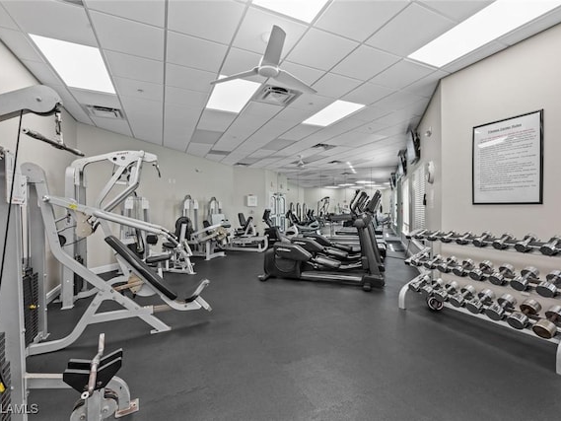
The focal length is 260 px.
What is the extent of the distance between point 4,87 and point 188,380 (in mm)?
3164

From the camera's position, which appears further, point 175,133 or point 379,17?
point 175,133

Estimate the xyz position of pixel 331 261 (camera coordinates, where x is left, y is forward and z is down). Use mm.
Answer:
(-861, 4291, 851)

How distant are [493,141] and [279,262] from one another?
3206 mm

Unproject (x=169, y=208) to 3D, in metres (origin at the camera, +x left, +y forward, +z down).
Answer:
(2.76, 6.48, -0.05)

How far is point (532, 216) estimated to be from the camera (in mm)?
2276

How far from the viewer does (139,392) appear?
5.51ft

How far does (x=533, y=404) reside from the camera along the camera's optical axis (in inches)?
59.4

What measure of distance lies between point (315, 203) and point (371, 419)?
43.8ft

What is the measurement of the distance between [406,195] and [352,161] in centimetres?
195

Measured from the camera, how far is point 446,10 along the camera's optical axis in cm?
201

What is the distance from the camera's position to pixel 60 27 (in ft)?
7.28

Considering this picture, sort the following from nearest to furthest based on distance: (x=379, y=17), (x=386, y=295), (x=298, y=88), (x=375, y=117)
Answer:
(x=379, y=17) < (x=298, y=88) < (x=386, y=295) < (x=375, y=117)

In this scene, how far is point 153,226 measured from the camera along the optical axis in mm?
2530

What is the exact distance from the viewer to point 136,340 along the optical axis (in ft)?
7.76

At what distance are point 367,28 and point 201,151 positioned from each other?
5488 millimetres

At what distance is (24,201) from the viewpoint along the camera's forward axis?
1.46 meters

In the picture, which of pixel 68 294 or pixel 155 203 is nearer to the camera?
pixel 68 294

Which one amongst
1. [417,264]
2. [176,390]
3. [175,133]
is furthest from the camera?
[175,133]

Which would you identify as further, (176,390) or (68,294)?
(68,294)

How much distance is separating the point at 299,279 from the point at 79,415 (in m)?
3.32

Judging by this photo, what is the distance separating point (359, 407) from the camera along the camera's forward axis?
152 centimetres

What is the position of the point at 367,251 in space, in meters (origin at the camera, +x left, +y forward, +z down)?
(-1.34, 3.95, 0.63)
